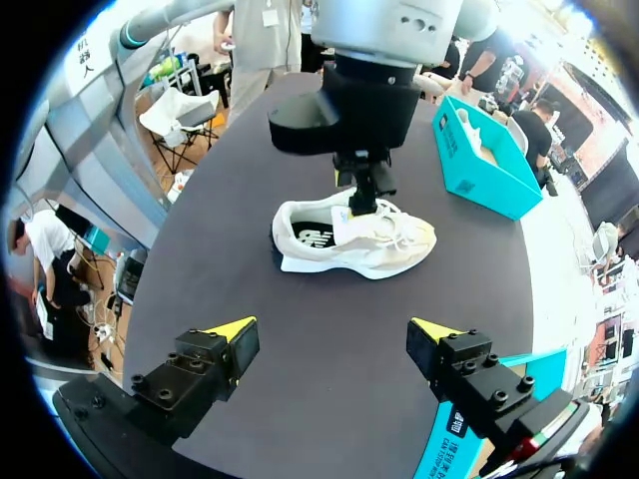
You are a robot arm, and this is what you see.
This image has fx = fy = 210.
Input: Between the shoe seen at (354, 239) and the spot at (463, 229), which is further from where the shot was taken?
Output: The spot at (463, 229).
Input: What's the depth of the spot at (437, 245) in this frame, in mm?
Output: About 409 mm.
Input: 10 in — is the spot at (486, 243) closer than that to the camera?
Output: No.
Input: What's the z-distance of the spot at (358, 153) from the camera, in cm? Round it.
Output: About 17 cm.
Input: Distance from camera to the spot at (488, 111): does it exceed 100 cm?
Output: Yes.
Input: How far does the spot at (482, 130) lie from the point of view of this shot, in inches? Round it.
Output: About 22 in.
